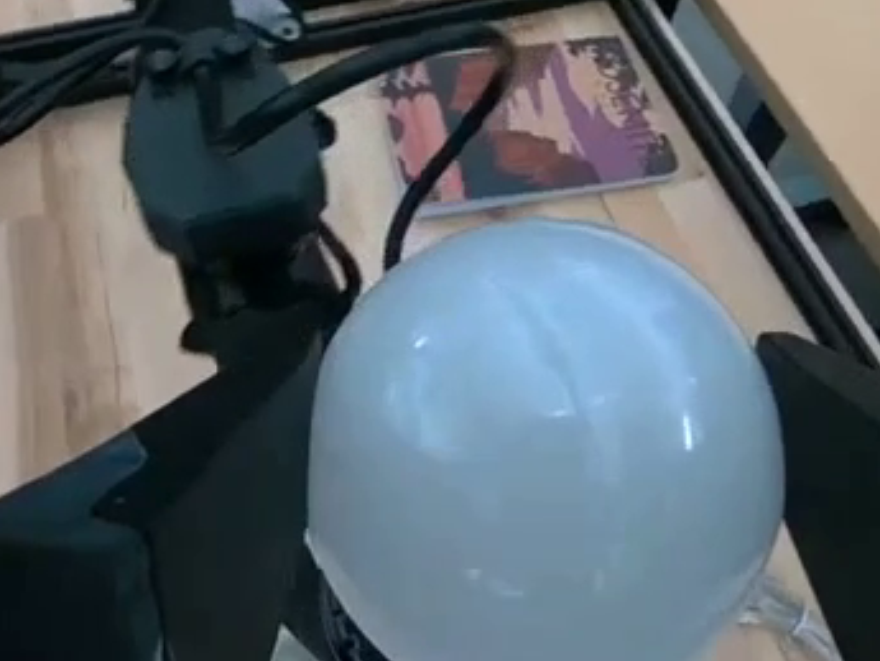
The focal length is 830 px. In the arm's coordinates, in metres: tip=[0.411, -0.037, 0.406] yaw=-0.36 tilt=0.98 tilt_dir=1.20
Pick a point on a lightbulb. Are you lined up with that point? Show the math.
Lightbulb: at (544, 422)
Going straight down, the gripper lands at: (545, 356)
Offset right in the picture: about -0.002 m
Offset up in the picture: about -0.014 m
Picture right, in the arm's axes = (cos(yaw), sin(yaw)) = (cos(-0.36), sin(-0.36)) = (0.936, -0.352)
Picture up, in the arm's axes = (-sin(yaw), cos(yaw)) = (0.352, 0.936)
Move = offset right * picture right + offset up * picture up = -0.002 * (0.936, -0.352) + (-0.014) * (0.352, 0.936) = (-0.007, -0.012) m
Target = tip + move = (0.411, -0.037) + (-0.007, -0.012) = (0.404, -0.049) m
Length of the move = sqrt((-0.007)^2 + (-0.012)^2) = 0.014 m
Lined up (within 0.02 m)? 0.014 < 0.02, so yes
